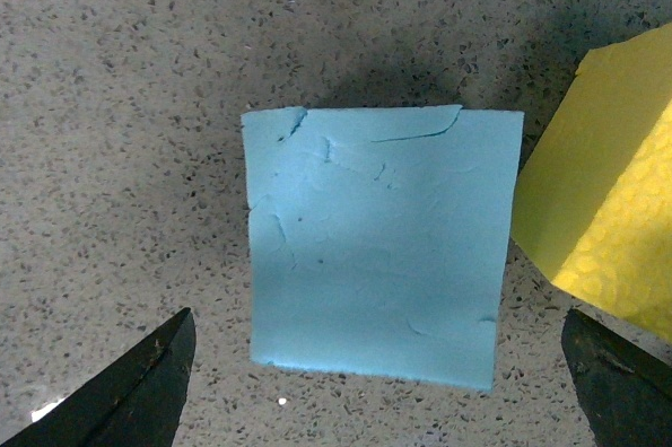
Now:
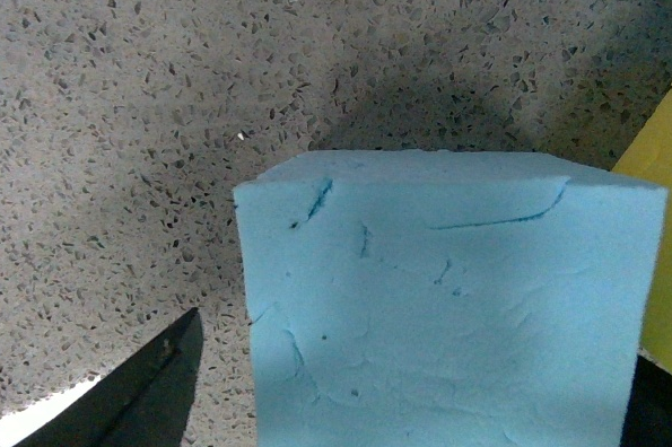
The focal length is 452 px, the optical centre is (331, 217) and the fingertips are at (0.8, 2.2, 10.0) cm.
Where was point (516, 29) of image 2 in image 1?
[461, 25]
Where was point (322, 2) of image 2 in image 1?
[313, 3]
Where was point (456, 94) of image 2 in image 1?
[416, 74]
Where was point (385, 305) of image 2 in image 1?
[341, 196]
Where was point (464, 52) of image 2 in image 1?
[422, 42]
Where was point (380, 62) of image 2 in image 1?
[357, 49]
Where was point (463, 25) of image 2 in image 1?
[421, 21]
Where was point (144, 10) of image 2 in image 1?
[176, 7]
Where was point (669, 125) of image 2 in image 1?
[575, 98]
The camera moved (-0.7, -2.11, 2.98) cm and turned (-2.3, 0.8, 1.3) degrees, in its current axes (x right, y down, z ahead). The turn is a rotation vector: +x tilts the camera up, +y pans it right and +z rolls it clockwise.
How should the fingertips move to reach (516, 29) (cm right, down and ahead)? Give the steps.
In image 1: (461, 25)
Lens distortion: small
With the camera's turn undone = (461, 25) rotated by (2.3, -0.8, -1.3) degrees = (452, 1)
Shift in x = 452 - 516 = -64 px
Pixels from centre = 452 - 331 = 121 px
Depth = (focal length · move right - pixels from centre · move ahead) / shift = (452 · (-0.7) - 121 · 2.98) / (-64) = (-316.4 - 360.58) / (-64) = -676.98 / (-64) = 10.6 cm
Right of the camera = (x - centre x) · depth / focal length = (516 - 331) · 10.6 / 452 = 4.3 cm
Down from the camera = (y - centre y) · depth / focal length = (29 - 217) · 10.6 / 452 = -4.4 cm
Offset = (right, down, depth) - fingertips = (4.3, -4.4, 10.6) - (0.8, 2.2, 10.0) = (3.5, -6.6, 0.6) cm
Between the fingers? no
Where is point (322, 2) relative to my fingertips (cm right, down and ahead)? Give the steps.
In image 1: (313, 3)
Lens distortion: small
With the camera's turn undone = (313, 3) rotated by (2.3, -0.8, -1.3) degrees = (301, -19)
Shift in x = 301 - 322 = -21 px
Pixels from centre = 301 - 331 = -30 px
Depth = (focal length · move right - pixels from centre · move ahead) / shift = (452 · (-0.7) - (-30) · 2.98) / (-21) = (-316.4 - (-89.4)) / (-21) = -227 / (-21) = 10.8 cm
Right of the camera = (x - centre x) · depth / focal length = (322 - 331) · 10.8 / 452 = -0.2 cm
Down from the camera = (y - centre y) · depth / focal length = (2 - 217) · 10.8 / 452 = -5.1 cm
Offset = (right, down, depth) - fingertips = (-0.2, -5.1, 10.8) - (0.8, 2.2, 10.0) = (-1.0, -7.3, 0.8) cm
Between the fingers? no
